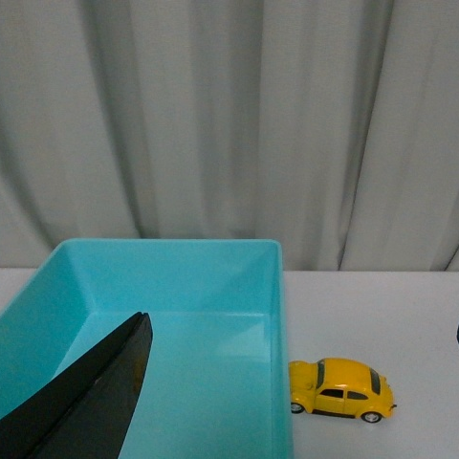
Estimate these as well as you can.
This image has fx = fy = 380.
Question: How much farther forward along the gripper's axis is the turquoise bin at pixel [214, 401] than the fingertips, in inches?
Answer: ~6.2 in.

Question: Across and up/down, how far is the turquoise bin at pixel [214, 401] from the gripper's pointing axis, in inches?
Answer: Left 2.2 in, down 9.8 in.

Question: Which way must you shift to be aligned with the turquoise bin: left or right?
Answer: Left.

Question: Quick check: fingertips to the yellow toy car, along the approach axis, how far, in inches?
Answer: ~5.8 in.

